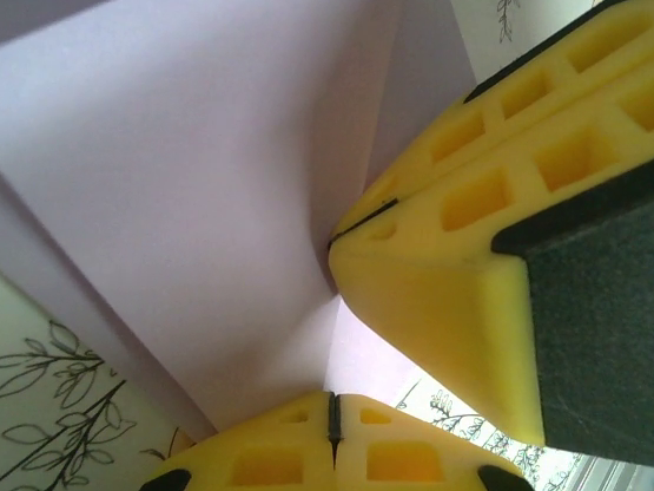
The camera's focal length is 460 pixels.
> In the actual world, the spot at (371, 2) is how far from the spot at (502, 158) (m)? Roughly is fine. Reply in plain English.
They're about 0.05 m apart.
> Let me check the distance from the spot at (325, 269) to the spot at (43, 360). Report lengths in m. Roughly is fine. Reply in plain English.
0.05 m or so.
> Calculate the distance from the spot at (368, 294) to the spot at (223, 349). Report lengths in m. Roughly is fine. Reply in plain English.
Roughly 0.03 m.
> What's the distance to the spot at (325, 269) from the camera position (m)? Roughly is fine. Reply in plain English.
That's 0.09 m.
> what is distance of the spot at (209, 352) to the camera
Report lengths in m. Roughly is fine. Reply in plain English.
Maybe 0.08 m.
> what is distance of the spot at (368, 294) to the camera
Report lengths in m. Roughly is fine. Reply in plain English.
Close to 0.08 m.
